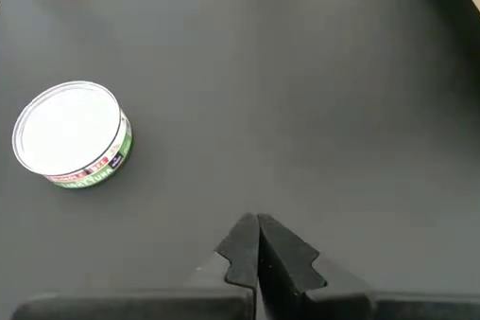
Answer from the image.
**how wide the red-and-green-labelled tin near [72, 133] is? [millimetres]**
81

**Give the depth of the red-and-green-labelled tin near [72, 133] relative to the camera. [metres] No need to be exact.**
0.24

